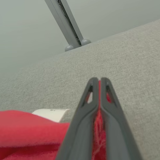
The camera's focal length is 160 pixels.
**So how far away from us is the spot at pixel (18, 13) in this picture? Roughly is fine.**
58 cm

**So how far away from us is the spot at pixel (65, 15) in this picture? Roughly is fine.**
59 cm

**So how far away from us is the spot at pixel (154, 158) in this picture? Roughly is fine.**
12 cm

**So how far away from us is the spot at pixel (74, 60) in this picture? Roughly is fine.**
30 cm

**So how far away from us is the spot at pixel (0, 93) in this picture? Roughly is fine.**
32 cm

